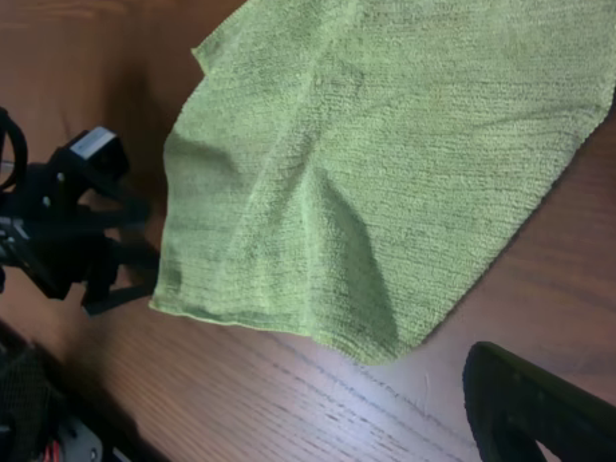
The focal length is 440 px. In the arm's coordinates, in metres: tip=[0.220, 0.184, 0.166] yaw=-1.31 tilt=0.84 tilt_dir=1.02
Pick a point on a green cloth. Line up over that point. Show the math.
Green cloth: pixel (399, 102)
Where the gripper would land: (447, 321)
Gap right in the picture ~ -0.019 m
Gap up in the picture ~ 0.127 m
Picture right, in the arm's axes = (cos(yaw), sin(yaw)) = (cos(-1.31), sin(-1.31)) = (0.258, -0.966)
Picture up, in the arm's axes = (-sin(yaw), cos(yaw)) = (0.966, 0.258)
Move = gap right * picture right + gap up * picture up = -0.019 * (0.258, -0.966) + 0.127 * (0.966, 0.258) = (0.118, 0.051) m
New position = tip + move = (0.220, 0.184) + (0.118, 0.051) = (0.338, 0.235) m
Distance to move = sqrt(0.118**2 + 0.051**2) = 0.129 m
Lined up before the move (within 0.02 m)? 0.129 >= 0.02, so no
